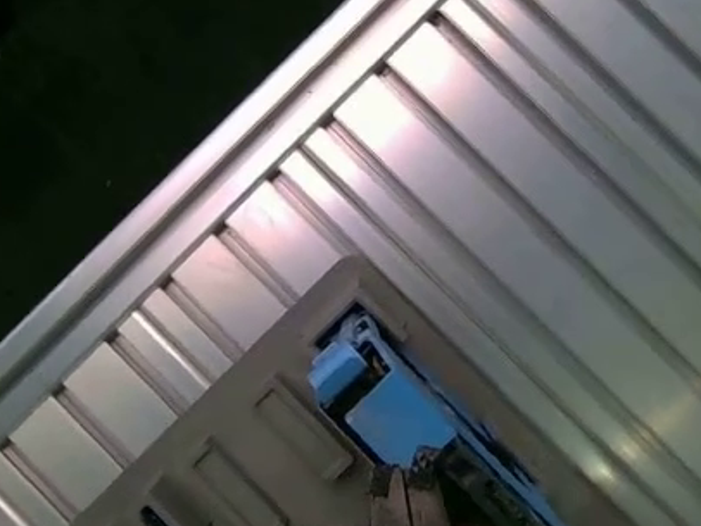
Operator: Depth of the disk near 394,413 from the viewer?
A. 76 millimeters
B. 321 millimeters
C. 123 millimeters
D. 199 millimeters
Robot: D. 199 millimeters
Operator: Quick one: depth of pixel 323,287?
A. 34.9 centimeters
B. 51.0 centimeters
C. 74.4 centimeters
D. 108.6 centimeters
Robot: A. 34.9 centimeters
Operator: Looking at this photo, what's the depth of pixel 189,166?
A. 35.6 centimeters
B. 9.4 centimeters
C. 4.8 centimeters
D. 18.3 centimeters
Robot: A. 35.6 centimeters
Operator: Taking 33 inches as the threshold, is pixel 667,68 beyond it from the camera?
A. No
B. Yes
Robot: A. No
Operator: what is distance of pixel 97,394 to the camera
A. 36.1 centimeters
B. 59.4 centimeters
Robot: A. 36.1 centimeters
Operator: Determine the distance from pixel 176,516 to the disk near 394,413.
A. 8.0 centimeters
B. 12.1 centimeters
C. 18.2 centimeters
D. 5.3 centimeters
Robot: C. 18.2 centimeters
